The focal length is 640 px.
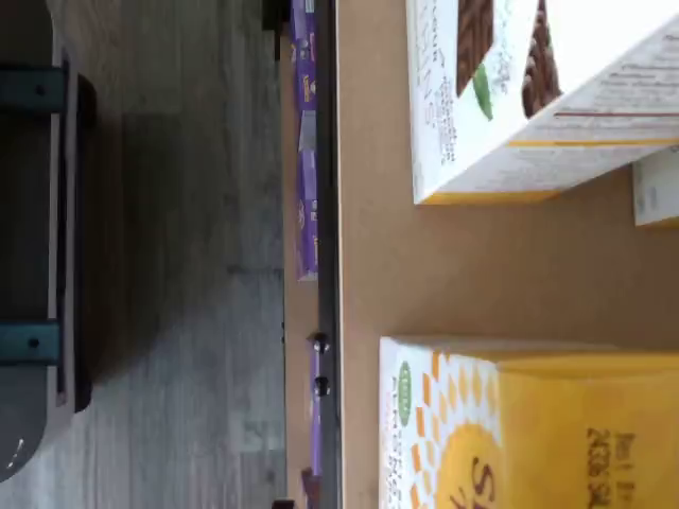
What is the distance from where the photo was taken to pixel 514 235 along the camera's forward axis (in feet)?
0.849

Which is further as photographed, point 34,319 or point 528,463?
point 34,319

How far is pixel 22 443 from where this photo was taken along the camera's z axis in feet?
1.976

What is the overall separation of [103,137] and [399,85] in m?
0.807

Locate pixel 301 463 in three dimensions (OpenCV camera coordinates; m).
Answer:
(-0.064, 0.273, 0.884)

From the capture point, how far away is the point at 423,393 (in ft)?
0.557

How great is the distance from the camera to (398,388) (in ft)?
0.673

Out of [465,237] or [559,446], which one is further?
[465,237]

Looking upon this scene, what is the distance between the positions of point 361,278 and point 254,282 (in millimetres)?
735

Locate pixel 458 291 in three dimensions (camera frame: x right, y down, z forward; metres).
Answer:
(0.044, 0.010, 0.255)

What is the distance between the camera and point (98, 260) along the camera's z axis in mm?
942

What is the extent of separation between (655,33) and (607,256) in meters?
0.176

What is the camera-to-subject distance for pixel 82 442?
0.918 meters

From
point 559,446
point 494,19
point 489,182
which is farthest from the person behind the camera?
point 489,182

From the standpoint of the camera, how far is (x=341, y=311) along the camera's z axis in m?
0.251

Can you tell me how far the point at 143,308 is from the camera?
0.945 m

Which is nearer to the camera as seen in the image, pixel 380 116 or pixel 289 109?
pixel 380 116

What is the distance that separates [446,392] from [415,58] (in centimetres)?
14.5

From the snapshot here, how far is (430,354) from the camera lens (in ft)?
0.543

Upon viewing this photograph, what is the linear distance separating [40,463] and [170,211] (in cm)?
40.1

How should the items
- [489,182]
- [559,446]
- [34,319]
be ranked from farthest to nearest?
[34,319]
[489,182]
[559,446]

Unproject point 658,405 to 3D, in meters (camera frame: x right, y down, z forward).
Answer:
(0.057, 0.026, 0.118)
